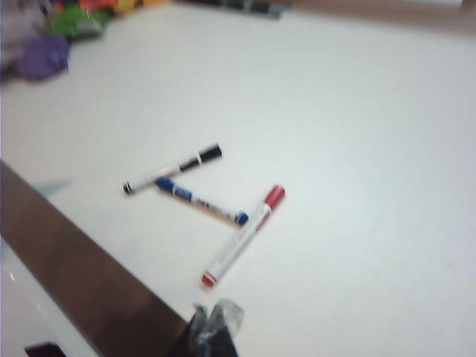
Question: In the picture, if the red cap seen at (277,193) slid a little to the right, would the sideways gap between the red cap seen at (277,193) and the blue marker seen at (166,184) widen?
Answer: yes

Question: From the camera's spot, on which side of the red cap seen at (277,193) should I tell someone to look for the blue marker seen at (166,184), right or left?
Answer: left

